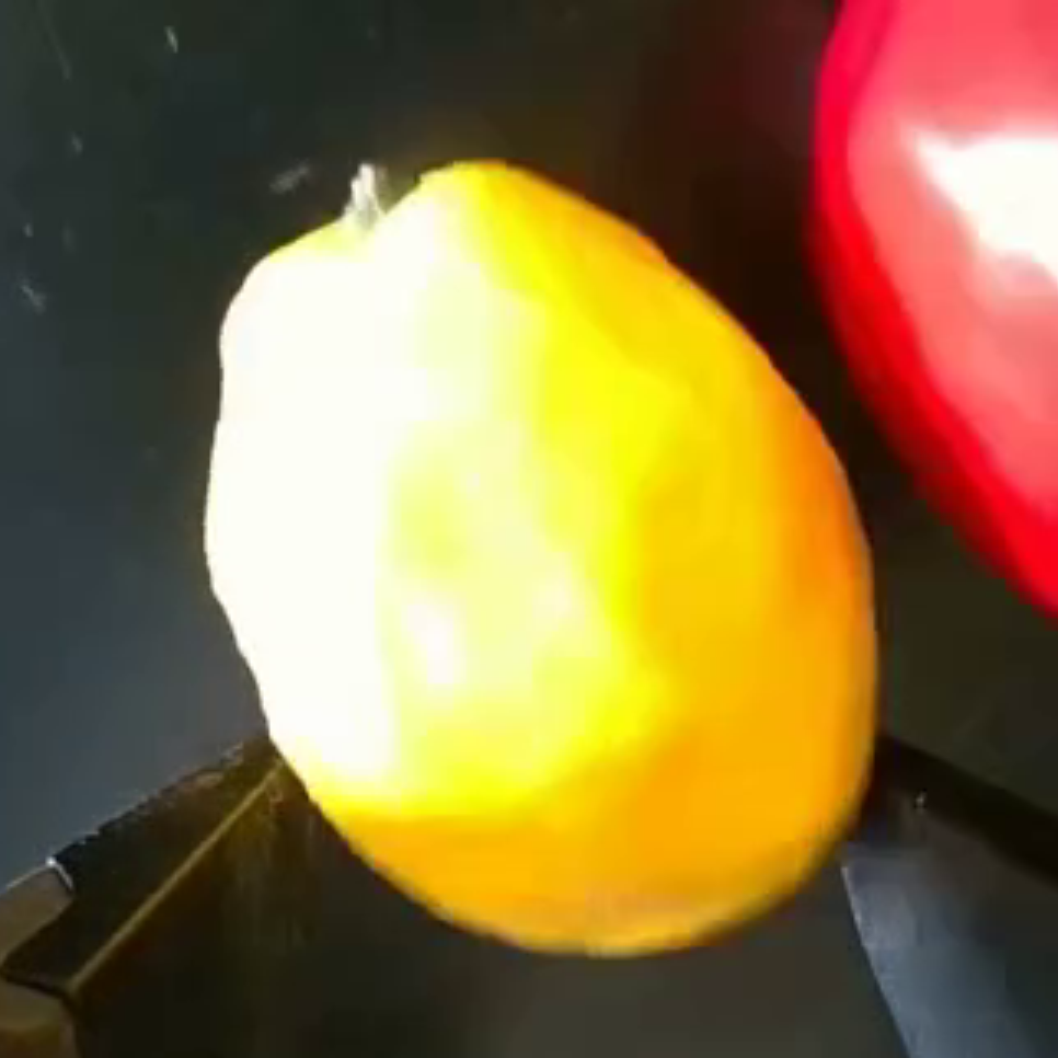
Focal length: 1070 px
<question>What depth does the camera see the yellow lemon at (533, 540) at? (Unit: centimetres) Answer in JSON.</question>
<answer>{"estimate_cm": 7.4}</answer>
<question>Let's figure out how wide the yellow lemon at (533, 540) is. (Unit: centimetres) Answer in JSON.</question>
<answer>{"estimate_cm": 4.9}</answer>
